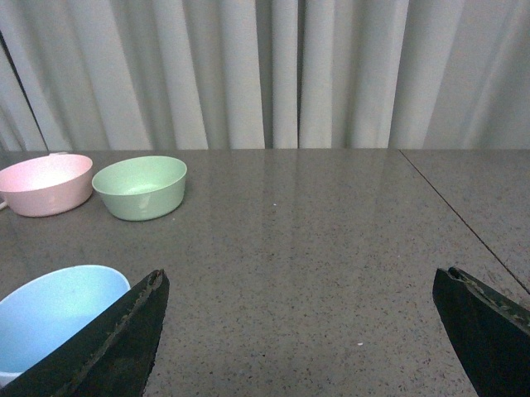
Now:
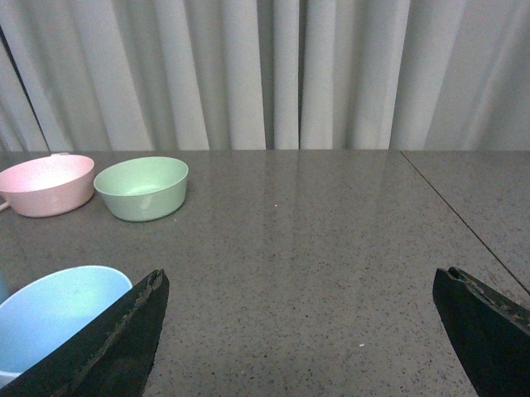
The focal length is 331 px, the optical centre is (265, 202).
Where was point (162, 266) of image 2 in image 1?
[161, 266]
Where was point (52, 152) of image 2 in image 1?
[51, 152]
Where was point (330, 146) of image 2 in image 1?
[329, 145]
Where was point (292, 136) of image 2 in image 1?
[291, 135]
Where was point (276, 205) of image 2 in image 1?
[274, 204]
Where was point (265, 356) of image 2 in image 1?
[263, 356]
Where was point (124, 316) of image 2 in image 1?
on the gripper
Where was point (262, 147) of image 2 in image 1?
[261, 146]
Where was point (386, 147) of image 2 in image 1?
[385, 146]
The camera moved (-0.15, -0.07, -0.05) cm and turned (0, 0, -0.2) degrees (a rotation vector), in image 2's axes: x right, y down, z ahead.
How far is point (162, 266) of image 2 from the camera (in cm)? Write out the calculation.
Same point in image 1: (161, 266)
Lens distortion: small
With the camera's turn undone = (161, 266) rotated by (0, 0, 0.2) degrees = (161, 266)
Parallax in x = 161 − 162 = -1 px, too small to triangulate
Depth ≈ 33.5 cm
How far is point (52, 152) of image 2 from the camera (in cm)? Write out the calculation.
Same point in image 1: (51, 152)
Lens distortion: small
With the camera's turn undone = (51, 152) rotated by (0, 0, 0.2) degrees = (51, 151)
Parallax in x = 51 − 52 = -1 px, too small to triangulate
Depth ≈ 62.9 cm
